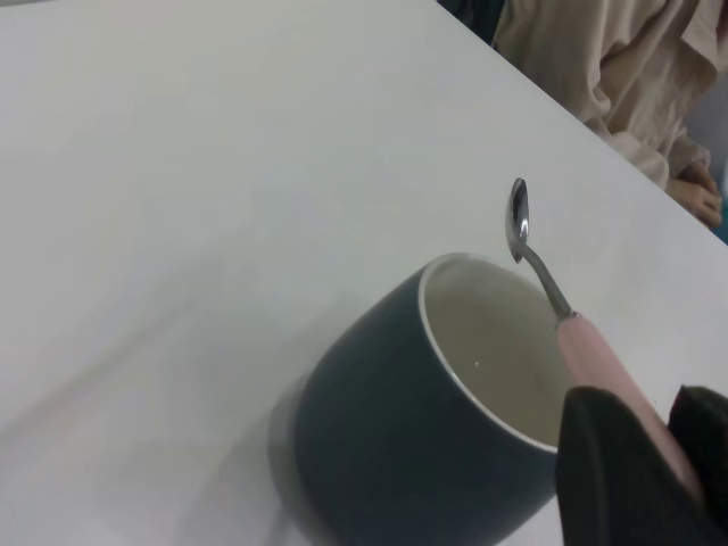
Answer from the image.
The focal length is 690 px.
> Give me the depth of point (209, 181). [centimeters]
Close to 33.9 centimetres.
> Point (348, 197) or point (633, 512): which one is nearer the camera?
The nearer one is point (633, 512).
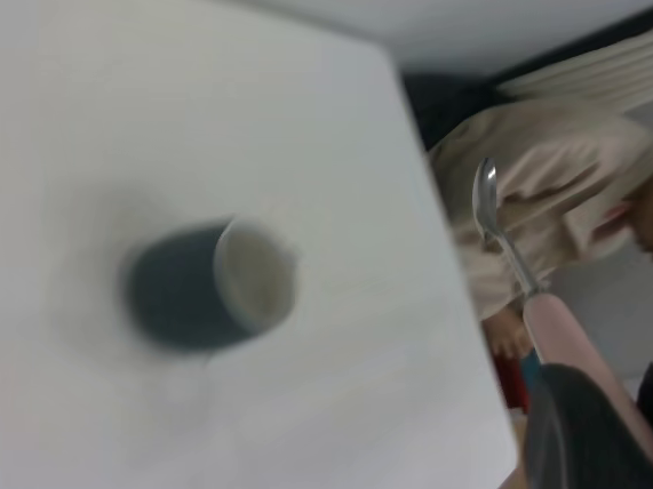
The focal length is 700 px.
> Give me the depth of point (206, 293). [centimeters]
Close to 43.4 centimetres.
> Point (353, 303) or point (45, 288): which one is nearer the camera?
The nearer one is point (45, 288).
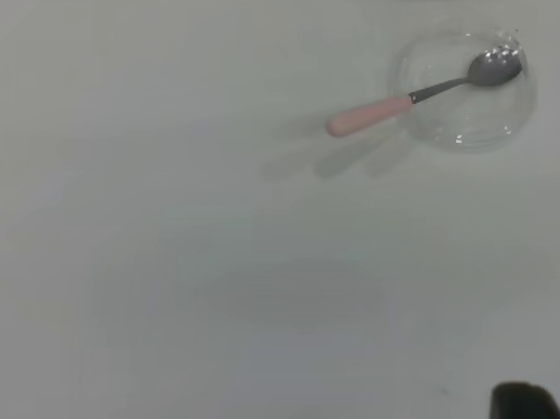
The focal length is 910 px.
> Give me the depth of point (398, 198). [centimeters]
Close to 51.7 centimetres.
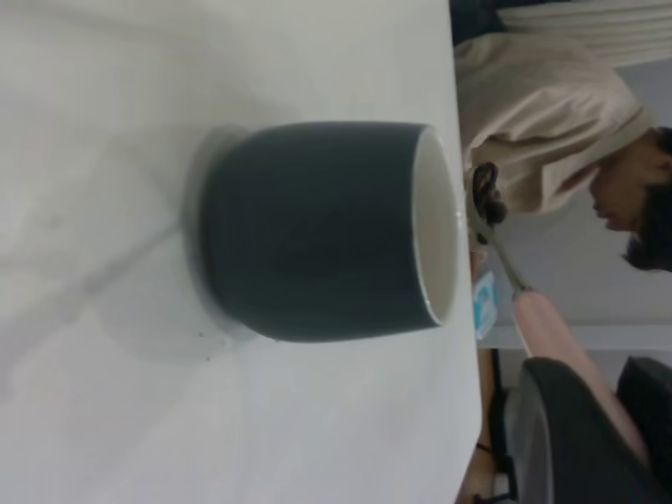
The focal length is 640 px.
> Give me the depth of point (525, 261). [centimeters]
Close to 141.2 centimetres.
